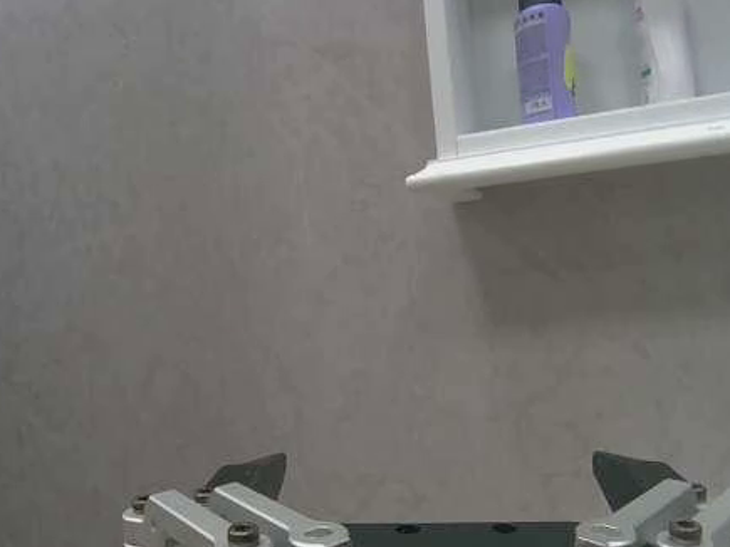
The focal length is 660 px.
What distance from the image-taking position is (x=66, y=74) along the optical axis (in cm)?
80.2

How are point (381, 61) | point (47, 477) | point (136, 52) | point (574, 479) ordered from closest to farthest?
point (574, 479) < point (381, 61) < point (136, 52) < point (47, 477)

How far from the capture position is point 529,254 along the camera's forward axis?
59.7cm

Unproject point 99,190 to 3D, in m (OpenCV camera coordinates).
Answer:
(-0.304, -0.095, 0.787)

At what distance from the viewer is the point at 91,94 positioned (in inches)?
31.00

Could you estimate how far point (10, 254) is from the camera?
84.8 centimetres

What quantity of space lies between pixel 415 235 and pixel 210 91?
0.28m

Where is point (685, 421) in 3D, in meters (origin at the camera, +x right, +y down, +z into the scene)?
(0.279, 0.129, 0.546)

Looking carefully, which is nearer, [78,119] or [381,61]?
[381,61]

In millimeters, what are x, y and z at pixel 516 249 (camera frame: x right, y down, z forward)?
(140, -22, 602)

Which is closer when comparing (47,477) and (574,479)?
(574,479)

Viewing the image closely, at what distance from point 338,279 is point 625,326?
280mm

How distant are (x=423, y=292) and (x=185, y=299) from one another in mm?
278

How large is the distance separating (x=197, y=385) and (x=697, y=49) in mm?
593

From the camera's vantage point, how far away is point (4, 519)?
0.87 meters

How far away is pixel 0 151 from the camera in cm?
84.8

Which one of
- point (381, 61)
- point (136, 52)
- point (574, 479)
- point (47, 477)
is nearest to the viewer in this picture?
point (574, 479)

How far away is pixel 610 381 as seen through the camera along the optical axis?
0.57 metres

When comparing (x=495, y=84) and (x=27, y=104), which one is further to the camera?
(x=27, y=104)

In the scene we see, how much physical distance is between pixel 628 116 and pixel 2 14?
2.467 ft

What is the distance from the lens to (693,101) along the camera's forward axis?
456 mm

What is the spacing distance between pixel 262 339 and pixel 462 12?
1.238ft

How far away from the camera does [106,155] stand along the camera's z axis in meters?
0.78
